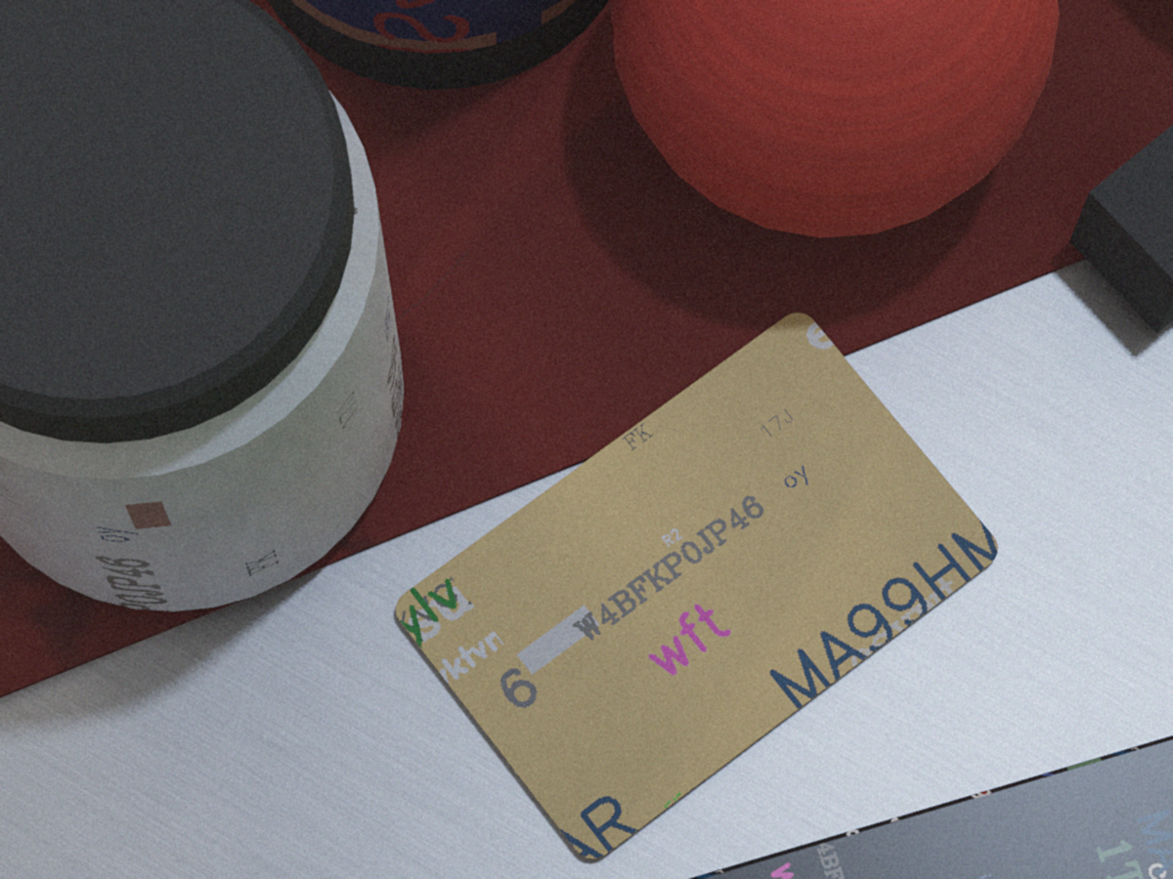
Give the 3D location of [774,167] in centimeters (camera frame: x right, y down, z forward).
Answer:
(2.9, -4.2, 48.9)

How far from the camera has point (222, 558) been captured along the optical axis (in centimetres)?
48.4

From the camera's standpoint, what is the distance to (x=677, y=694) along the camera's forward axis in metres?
0.508

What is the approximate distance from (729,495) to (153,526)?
10.4cm

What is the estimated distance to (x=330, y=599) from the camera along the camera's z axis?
1.691 feet

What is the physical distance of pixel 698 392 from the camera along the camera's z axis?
0.525 m

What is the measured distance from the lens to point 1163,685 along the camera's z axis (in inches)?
20.14

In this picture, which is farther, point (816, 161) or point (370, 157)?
point (370, 157)

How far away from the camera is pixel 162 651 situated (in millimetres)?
513

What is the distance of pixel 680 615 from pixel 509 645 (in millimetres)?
28

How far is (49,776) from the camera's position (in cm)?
50.6

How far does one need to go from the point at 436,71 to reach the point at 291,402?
110 millimetres

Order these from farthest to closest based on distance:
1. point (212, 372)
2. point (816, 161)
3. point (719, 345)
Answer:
point (719, 345) > point (816, 161) > point (212, 372)

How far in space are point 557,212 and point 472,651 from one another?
0.257 feet

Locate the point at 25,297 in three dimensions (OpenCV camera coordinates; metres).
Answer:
(-0.076, -0.019, 0.427)

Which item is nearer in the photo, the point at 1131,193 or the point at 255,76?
the point at 255,76

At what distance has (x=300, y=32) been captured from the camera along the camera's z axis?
1.777 ft
